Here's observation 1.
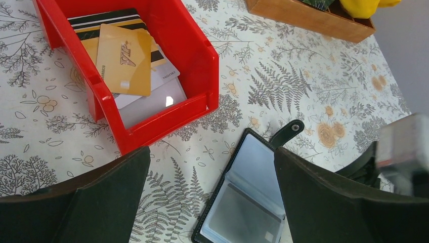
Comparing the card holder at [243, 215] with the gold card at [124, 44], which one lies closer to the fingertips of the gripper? The card holder
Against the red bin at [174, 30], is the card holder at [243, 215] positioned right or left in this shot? Right
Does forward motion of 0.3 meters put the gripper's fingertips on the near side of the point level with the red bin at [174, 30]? Nope
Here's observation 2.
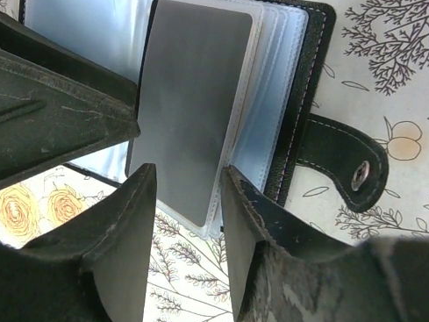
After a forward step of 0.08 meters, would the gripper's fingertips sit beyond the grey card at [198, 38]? Yep
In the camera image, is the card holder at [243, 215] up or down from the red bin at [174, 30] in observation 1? Down
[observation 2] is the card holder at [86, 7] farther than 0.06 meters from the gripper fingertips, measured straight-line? Yep
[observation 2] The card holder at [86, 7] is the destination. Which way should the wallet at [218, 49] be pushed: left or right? Left
